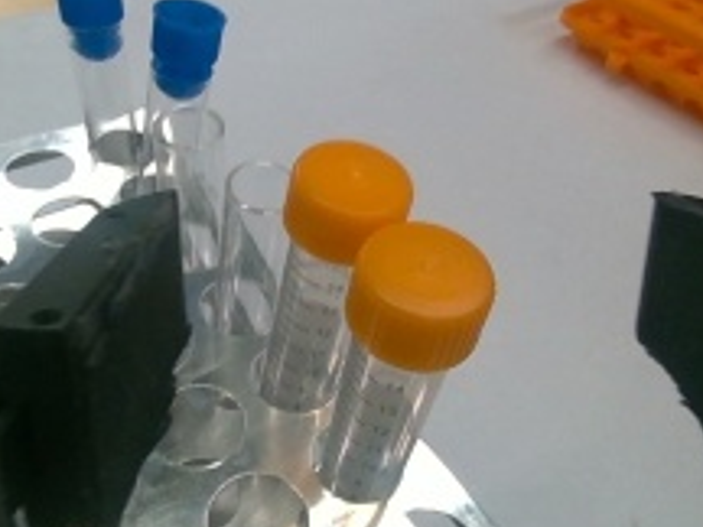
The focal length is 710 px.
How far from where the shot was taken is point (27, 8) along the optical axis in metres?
0.433

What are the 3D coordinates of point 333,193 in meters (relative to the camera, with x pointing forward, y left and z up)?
(0.112, 0.003, 0.011)

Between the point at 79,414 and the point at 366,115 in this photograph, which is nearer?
the point at 79,414

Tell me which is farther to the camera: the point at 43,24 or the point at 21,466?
the point at 43,24

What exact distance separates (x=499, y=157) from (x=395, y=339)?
26.6 cm

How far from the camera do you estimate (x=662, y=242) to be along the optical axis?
3.80 inches

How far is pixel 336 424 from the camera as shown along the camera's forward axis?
4.96 inches

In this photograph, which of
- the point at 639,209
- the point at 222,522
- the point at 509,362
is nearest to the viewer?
the point at 222,522

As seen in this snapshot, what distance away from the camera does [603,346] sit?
0.272 metres

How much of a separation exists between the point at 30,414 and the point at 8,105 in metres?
0.307

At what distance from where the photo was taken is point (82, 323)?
6.9 cm

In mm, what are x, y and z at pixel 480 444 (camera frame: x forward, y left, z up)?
(235, -42, -59)

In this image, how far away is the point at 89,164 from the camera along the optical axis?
0.642ft

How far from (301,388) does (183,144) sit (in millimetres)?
70

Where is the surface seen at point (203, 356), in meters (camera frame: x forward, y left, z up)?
(0.156, 0.033, -0.020)

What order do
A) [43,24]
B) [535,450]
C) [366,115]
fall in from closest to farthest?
[535,450]
[366,115]
[43,24]

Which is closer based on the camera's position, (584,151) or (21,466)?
(21,466)

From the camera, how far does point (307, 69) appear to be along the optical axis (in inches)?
15.14

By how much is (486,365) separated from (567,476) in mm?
46

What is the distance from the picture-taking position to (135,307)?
0.079m

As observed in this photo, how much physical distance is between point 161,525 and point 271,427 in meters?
0.028

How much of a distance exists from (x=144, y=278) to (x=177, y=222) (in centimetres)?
1.4

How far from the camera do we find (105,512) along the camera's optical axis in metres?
0.075
